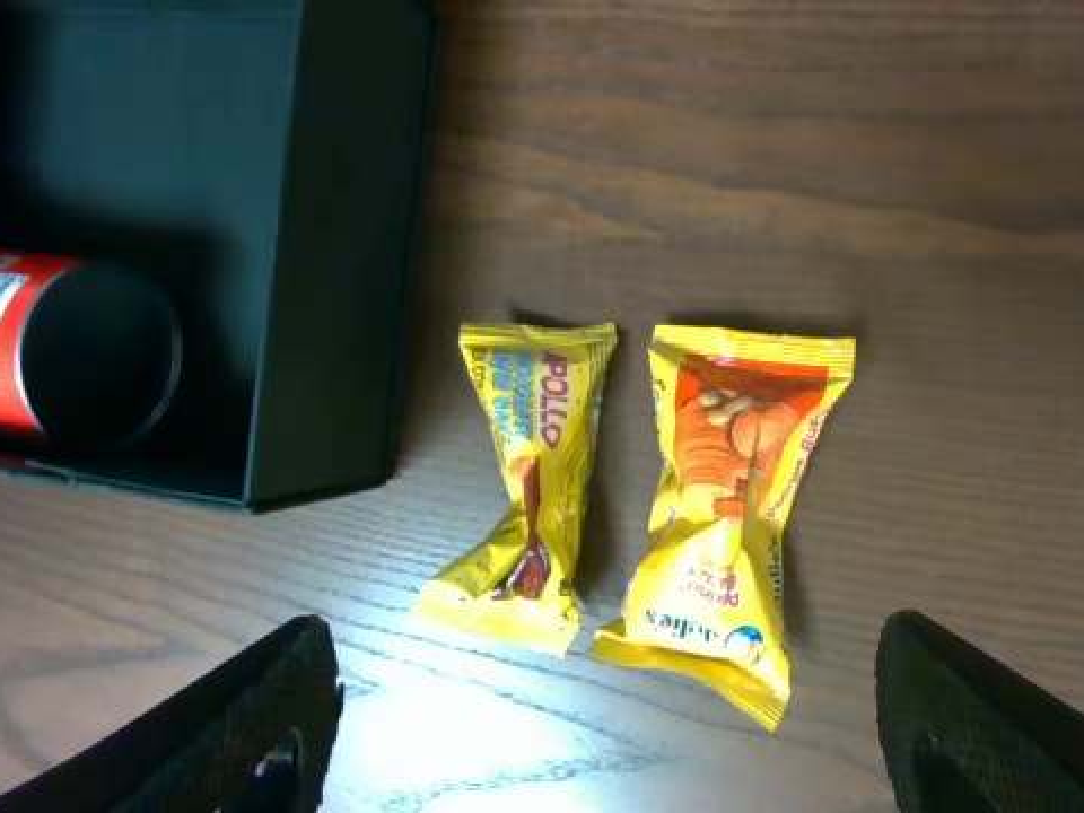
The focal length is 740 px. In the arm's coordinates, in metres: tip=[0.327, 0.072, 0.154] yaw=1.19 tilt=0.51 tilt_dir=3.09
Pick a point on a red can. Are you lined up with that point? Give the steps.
Red can: at (28, 337)
Where the gripper would land: (676, 539)
Gap right in the picture ≈ -0.200 m
Gap up in the picture ≈ 0.061 m
Picture right, in the arm's axes = (cos(yaw), sin(yaw)) = (cos(1.19), sin(1.19)) = (0.372, 0.928)
Picture up, in the arm's axes = (-sin(yaw), cos(yaw)) = (-0.928, 0.372)
Move = gap right · picture right + gap up · picture up = -0.200 · (0.372, 0.928) + 0.061 · (-0.928, 0.372) = (-0.131, -0.163) m
Target = tip + move = (0.327, 0.072) + (-0.131, -0.163) = (0.196, -0.091) m
Length of the move = √((-0.131)² + (-0.163)²) = 0.209 m
Lined up (within 0.02 m)? 0.209 ≥ 0.02, so no
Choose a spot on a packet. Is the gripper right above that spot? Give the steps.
Packet: at (746, 385)
Where the gripper would land: (676, 539)
Gap right in the picture ≈ 0.022 m
Gap up in the picture ≈ 0.048 m
Picture right, in the arm's axes = (cos(yaw), sin(yaw)) = (cos(1.19), sin(1.19)) = (0.372, 0.928)
Picture up, in the arm's axes = (-sin(yaw), cos(yaw)) = (-0.928, 0.372)
Move = gap right · picture right + gap up · picture up = 0.022 · (0.372, 0.928) + 0.048 · (-0.928, 0.372) = (-0.036, 0.038) m
Target = tip + move = (0.327, 0.072) + (-0.036, 0.038) = (0.291, 0.110) m
Length of the move = √((-0.036)² + 0.038²) = 0.052 m
Lined up (within 0.02 m)? 0.052 ≥ 0.02, so no
